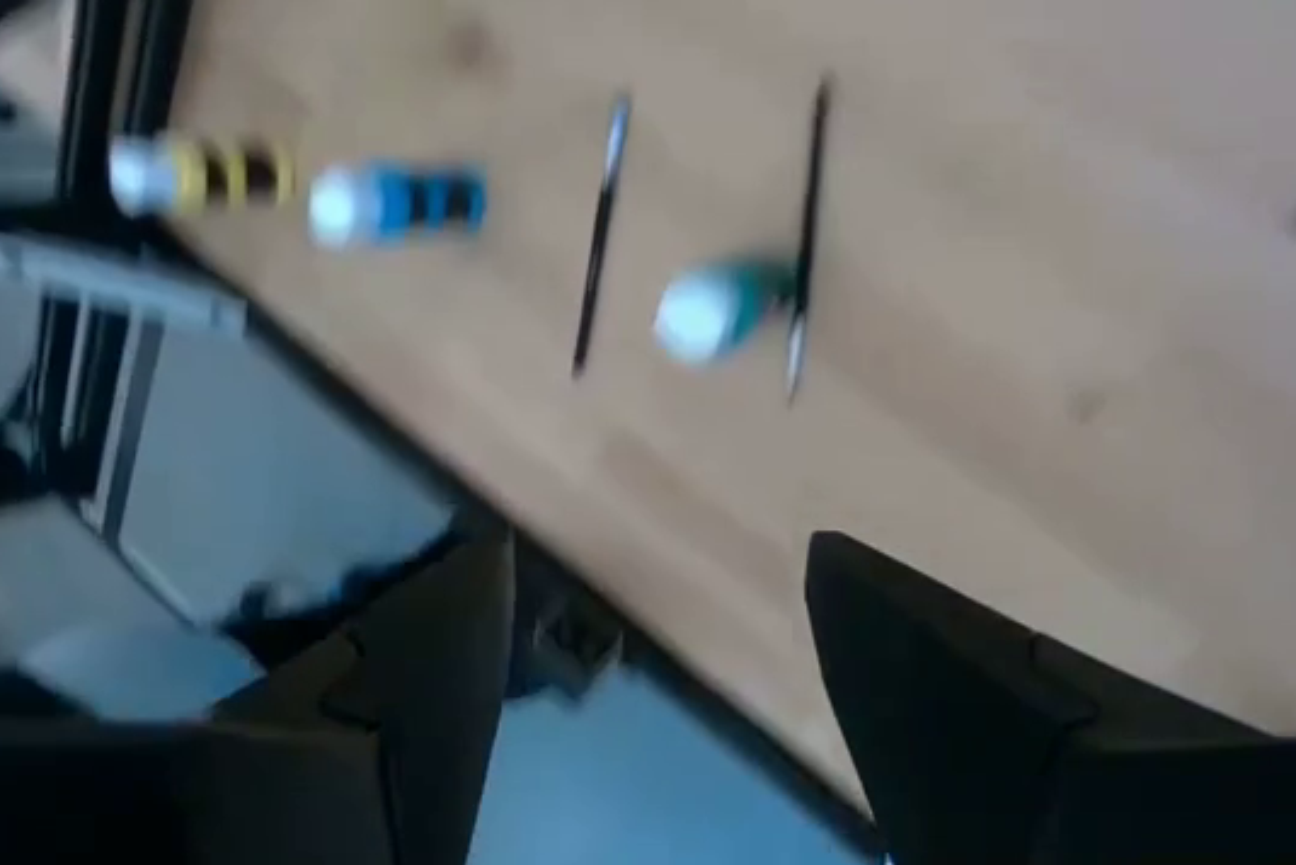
Question: Planning a pinch grasp on the white cap at (698, 311): how wide is it?
Answer: 2.8 centimetres.

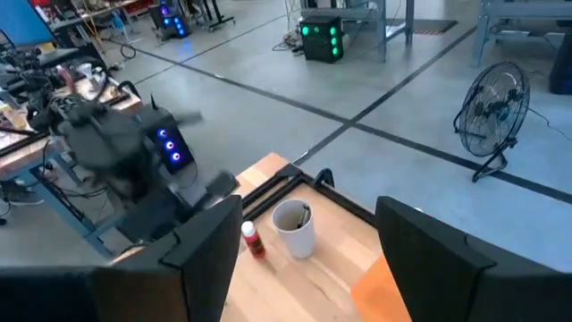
Question: Planning a pinch grasp on the cup at (297, 233): how wide is it?
Answer: 7.3 centimetres.

